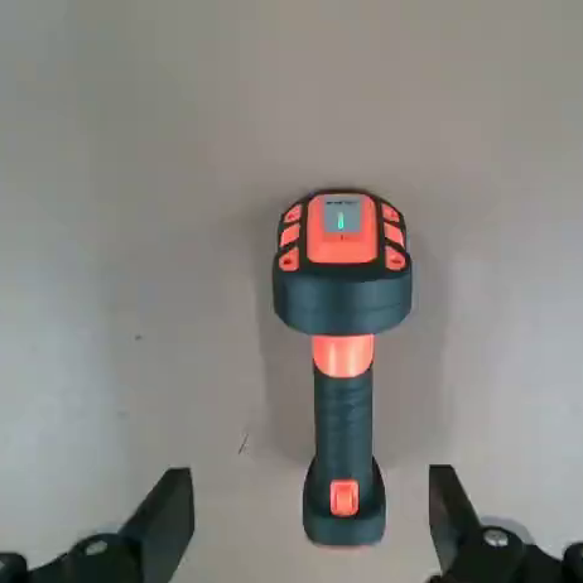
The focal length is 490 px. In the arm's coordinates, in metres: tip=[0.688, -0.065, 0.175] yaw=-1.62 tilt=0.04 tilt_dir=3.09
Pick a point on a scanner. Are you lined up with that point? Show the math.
Scanner: at (341, 365)
Where the gripper would land: (324, 386)
Gap right in the image ≈ 0.008 m
Gap up in the image ≈ 0.011 m
Image right, in the arm's axes = (cos(yaw), sin(yaw)) = (cos(-1.62), sin(-1.62)) = (-0.049, -0.999)
Image up, in the arm's axes = (-sin(yaw), cos(yaw)) = (0.999, -0.049)
Move = gap right × image right + gap up × image up = 0.008 × (-0.049, -0.999) + 0.011 × (0.999, -0.049) = (0.011, -0.009) m
New position = tip + move = (0.688, -0.065) + (0.011, -0.009) = (0.699, -0.074) m
Length of the move = √(0.011² + (-0.009)²) = 0.014 m
Lined up (within 0.02 m)? 0.014 < 0.02, so yes
